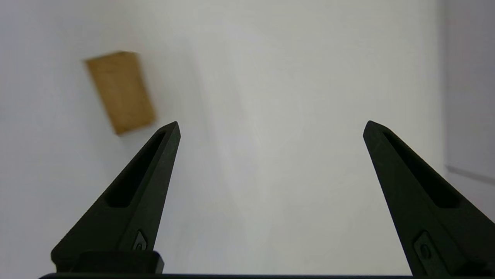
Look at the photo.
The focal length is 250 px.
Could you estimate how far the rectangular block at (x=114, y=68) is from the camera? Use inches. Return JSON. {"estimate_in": 6.5}
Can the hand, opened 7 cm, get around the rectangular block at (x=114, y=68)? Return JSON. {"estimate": true}
